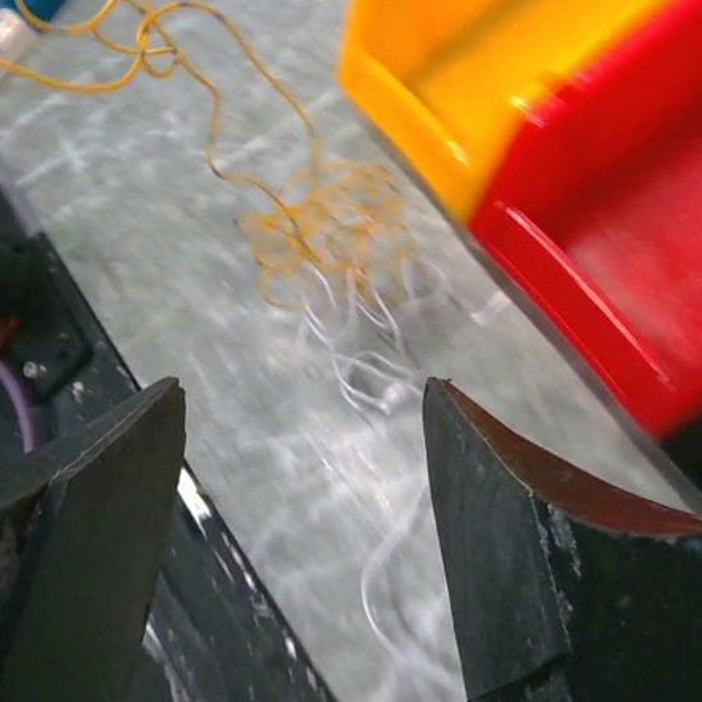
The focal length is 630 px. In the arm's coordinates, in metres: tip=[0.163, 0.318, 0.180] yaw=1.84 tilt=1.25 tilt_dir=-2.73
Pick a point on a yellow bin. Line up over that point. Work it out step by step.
Yellow bin: pixel (467, 26)
Where the gripper would land: (466, 466)
Offset right in the picture ≈ 0.023 m
Offset up in the picture ≈ 0.240 m
Picture right, in the arm's axes = (cos(yaw), sin(yaw)) = (cos(1.84), sin(1.84)) = (-0.266, 0.964)
Picture up, in the arm's axes = (-sin(yaw), cos(yaw)) = (-0.964, -0.266)
Move = offset right × picture right + offset up × picture up = 0.023 × (-0.266, 0.964) + 0.240 × (-0.964, -0.266) = (-0.237, -0.042) m
New position = tip + move = (0.163, 0.318) + (-0.237, -0.042) = (-0.074, 0.276) m
Length of the move = √((-0.237)² + (-0.042)²) = 0.241 m
Lined up before the move (within 0.02 m)? 0.241 ≥ 0.02, so no
